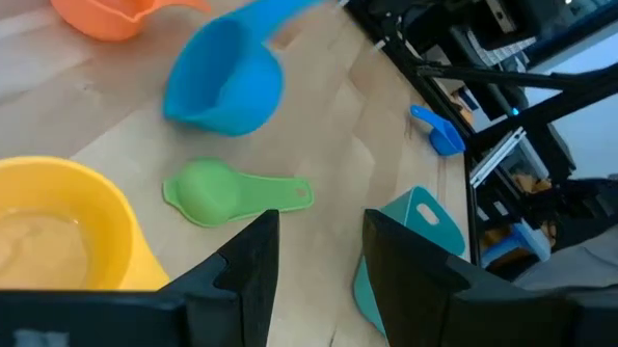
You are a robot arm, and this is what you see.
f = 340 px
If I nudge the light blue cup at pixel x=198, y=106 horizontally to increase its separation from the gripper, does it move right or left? left
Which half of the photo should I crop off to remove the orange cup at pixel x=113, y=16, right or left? left
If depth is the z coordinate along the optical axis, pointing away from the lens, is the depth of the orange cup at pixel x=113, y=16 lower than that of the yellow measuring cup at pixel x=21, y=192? no
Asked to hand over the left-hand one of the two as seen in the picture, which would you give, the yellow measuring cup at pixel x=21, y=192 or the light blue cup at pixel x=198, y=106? the yellow measuring cup
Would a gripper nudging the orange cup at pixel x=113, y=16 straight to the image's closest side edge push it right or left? left
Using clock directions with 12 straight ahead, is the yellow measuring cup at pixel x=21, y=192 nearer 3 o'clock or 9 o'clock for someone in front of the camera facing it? 3 o'clock
